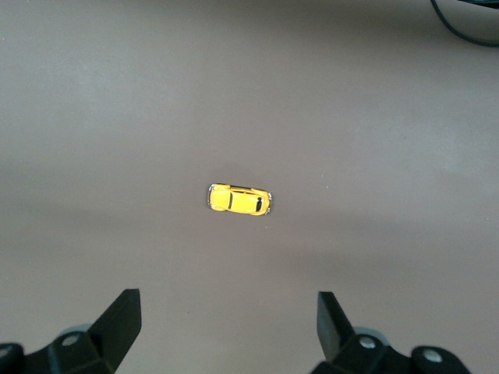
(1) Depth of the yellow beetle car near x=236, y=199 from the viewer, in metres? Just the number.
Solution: 0.516
